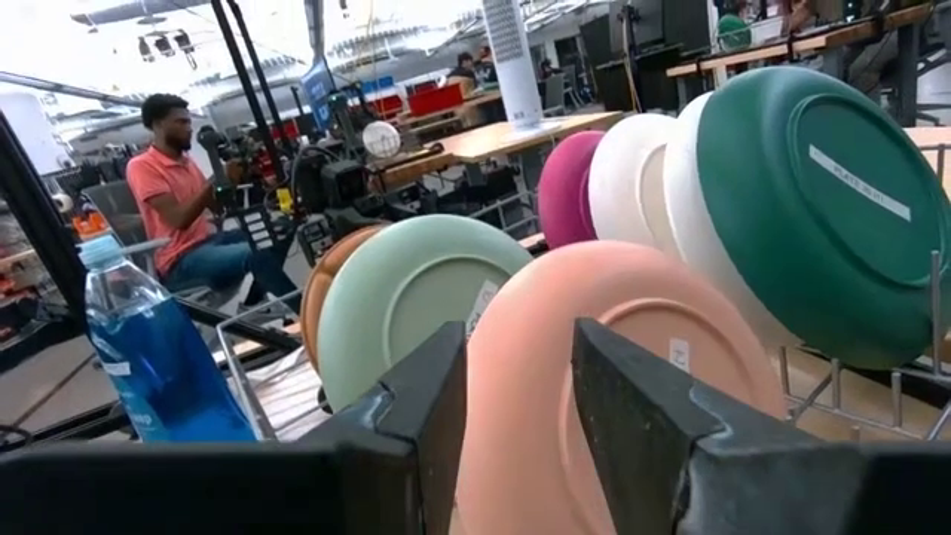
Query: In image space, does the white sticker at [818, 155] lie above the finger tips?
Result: yes
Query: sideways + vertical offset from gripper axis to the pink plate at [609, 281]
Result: 5.1cm right, 3.0cm down
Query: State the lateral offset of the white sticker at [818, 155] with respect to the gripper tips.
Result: 21.8cm right
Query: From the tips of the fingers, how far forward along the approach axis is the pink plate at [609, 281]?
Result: about 10.9cm
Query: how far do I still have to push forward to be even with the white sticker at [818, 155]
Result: about 22.6cm
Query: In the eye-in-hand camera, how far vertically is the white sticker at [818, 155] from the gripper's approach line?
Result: 1.2cm up
